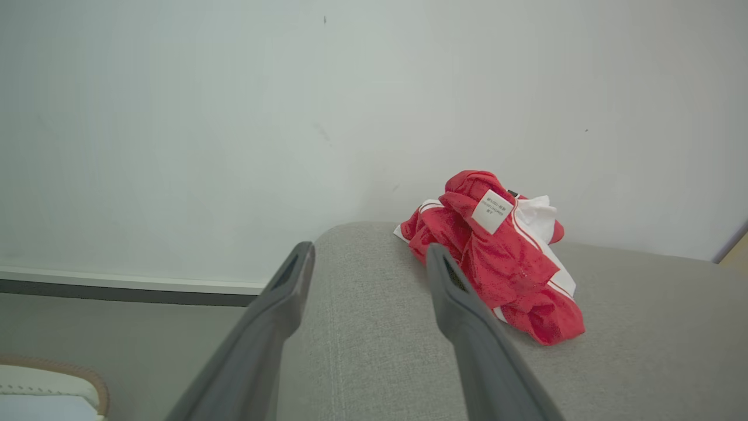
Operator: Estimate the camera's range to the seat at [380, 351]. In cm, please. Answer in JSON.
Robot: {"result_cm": 25.2}
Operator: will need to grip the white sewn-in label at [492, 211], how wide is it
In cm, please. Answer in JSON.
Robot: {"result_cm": 2.7}
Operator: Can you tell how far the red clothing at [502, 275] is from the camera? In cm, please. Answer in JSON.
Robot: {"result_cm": 24.5}
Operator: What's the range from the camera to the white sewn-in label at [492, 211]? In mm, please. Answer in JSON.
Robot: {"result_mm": 247}
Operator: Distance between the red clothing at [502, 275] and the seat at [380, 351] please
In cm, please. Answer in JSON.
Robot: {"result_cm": 12.7}
